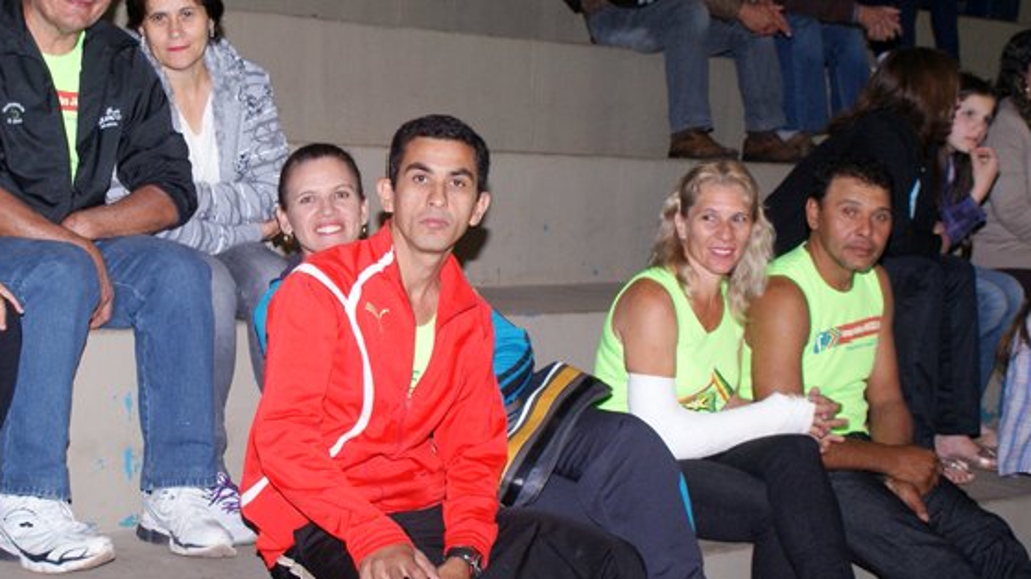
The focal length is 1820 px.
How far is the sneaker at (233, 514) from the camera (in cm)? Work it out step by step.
Opposite edges: (219, 472), (246, 546)
Physical size across the line of sight ≈ 15.9 cm
Apparent size = √((246 − 219)² + (546 − 472)²) = 79 px
Depth = focal length × physical size / apparent size = 1820 × 15.9 / 79 = 366.3 cm
